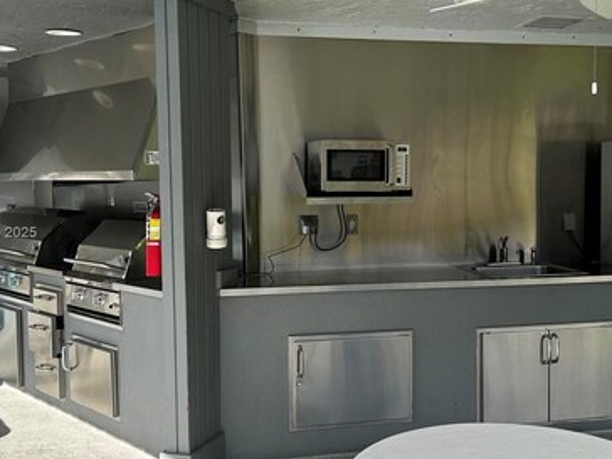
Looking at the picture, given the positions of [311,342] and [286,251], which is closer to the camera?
[311,342]

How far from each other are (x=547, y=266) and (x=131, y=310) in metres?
2.67

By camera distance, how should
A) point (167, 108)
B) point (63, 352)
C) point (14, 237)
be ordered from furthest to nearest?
point (14, 237) → point (63, 352) → point (167, 108)

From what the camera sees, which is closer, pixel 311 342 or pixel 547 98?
pixel 311 342

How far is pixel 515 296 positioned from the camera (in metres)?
4.02

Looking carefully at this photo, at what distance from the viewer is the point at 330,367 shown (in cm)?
388

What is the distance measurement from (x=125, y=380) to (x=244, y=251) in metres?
1.09

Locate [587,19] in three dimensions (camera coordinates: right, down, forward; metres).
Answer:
(1.75, -1.30, 4.35)

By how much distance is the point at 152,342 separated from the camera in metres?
3.81

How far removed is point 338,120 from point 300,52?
50cm

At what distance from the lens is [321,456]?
3.89 m

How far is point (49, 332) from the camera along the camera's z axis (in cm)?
463

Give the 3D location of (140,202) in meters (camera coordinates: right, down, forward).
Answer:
(-1.15, -0.19, 5.14)

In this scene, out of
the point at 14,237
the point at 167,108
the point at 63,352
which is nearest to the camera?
the point at 167,108

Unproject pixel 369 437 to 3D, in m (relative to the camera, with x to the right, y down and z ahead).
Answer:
(0.35, 1.15, 3.94)

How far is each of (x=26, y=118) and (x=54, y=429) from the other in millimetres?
2559

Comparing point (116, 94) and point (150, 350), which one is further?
point (116, 94)

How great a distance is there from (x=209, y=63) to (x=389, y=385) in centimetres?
197

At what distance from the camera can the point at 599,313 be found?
13.6 ft

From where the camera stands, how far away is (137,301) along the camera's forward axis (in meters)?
3.88

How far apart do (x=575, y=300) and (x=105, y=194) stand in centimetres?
342

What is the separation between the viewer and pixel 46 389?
4810mm

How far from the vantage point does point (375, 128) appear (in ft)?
15.8
